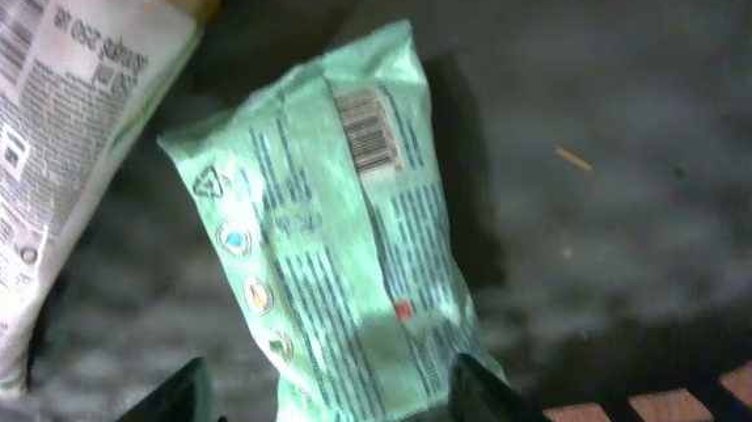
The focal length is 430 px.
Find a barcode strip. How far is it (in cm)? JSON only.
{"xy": [368, 135], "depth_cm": 11.8}
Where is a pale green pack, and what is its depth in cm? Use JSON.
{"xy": [308, 168], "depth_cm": 11.8}
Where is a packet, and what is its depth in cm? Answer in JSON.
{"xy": [51, 68], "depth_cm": 10.0}
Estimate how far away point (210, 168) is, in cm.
12.1
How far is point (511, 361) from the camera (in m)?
0.174
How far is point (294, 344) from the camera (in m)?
0.133
